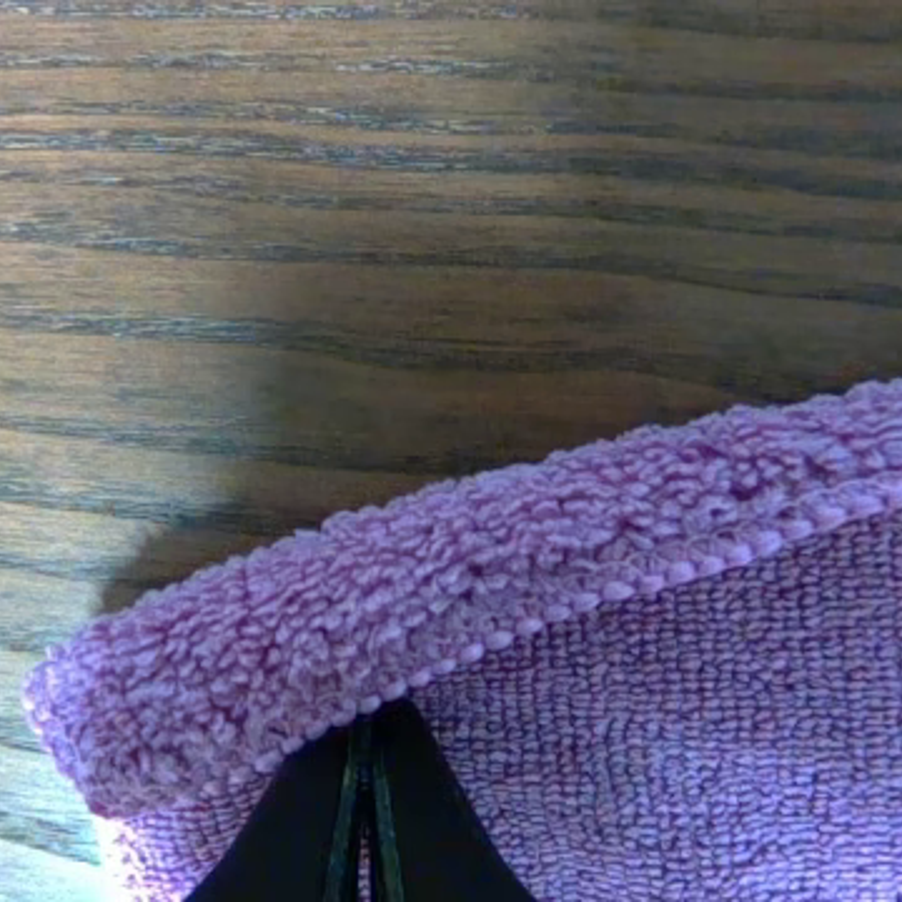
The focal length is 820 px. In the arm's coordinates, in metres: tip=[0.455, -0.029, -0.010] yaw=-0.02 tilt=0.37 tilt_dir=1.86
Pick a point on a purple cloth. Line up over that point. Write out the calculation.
Purple cloth: pixel (760, 635)
Going straight down, the gripper lands at: (357, 730)
Gap right in the picture ≈ 0.044 m
Gap up in the picture ≈ 0.016 m
Picture right, in the arm's axes = (cos(yaw), sin(yaw)) = (cos(-0.02), sin(-0.02)) = (1.000, -0.020)
Picture up, in the arm's axes = (-sin(yaw), cos(yaw)) = (0.020, 1.000)
Move = gap right × picture right + gap up × picture up = 0.044 × (1.000, -0.020) + 0.016 × (0.020, 1.000) = (0.044, 0.015) m
New position = tip + move = (0.455, -0.029) + (0.044, 0.015) = (0.499, -0.014) m
Length of the move = √(0.044² + 0.015²) = 0.046 m
Lined up already (within 0.02 m)? 0.046 ≥ 0.02, so no
